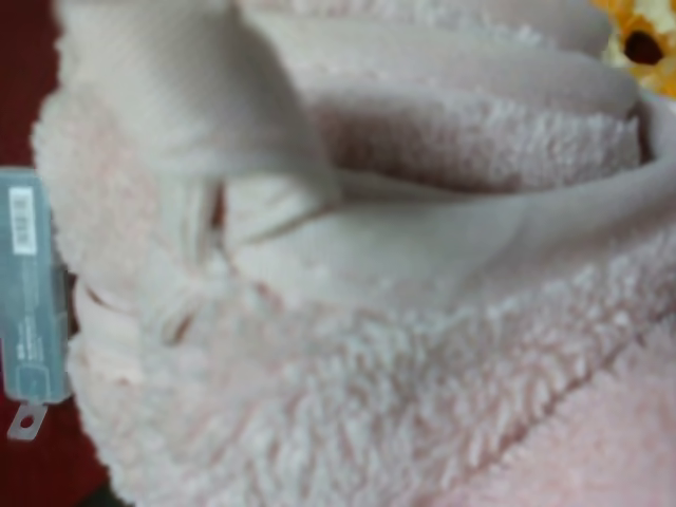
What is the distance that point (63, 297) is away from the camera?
330mm

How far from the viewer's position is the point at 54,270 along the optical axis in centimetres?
32.3

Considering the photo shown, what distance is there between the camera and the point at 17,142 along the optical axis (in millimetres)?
334

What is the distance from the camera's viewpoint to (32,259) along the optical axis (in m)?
0.322

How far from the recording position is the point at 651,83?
0.781ft

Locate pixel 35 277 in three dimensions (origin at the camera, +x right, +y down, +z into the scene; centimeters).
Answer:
(-15.1, 1.0, 32.3)

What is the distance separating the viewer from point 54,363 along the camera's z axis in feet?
1.083

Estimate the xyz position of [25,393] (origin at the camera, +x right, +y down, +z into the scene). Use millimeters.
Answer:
(-161, 71, 335)

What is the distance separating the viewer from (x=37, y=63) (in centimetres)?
32.5

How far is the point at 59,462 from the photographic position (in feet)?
1.189

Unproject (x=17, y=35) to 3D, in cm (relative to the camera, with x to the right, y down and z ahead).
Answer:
(-16.0, -11.2, 32.4)

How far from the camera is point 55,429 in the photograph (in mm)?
359
